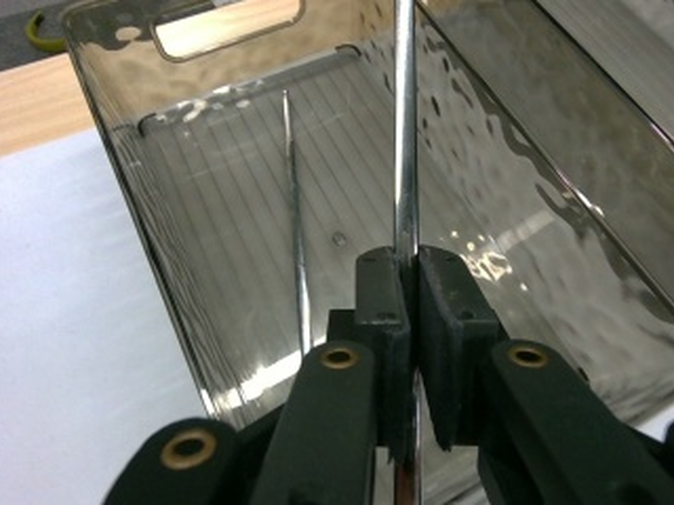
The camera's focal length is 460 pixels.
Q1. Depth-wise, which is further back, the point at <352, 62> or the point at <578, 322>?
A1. point at <352, 62>

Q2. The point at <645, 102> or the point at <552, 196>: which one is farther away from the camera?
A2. point at <645, 102>

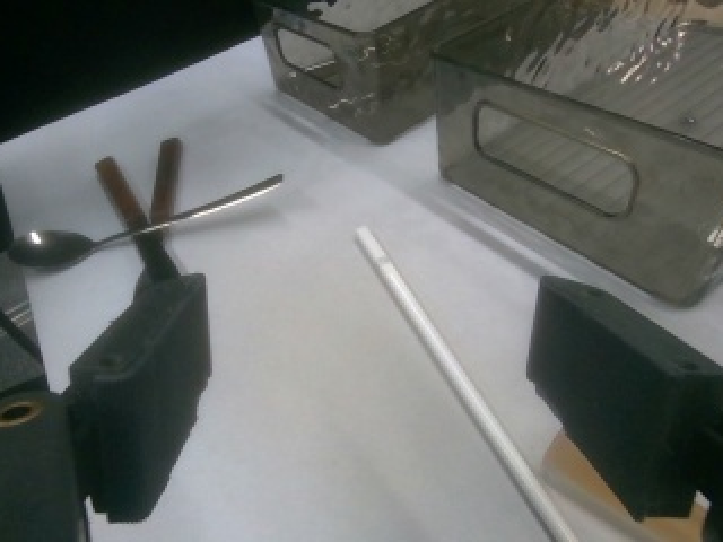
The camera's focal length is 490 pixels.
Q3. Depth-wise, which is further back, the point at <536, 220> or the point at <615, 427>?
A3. point at <536, 220>

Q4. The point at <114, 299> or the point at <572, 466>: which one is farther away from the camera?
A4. point at <114, 299>

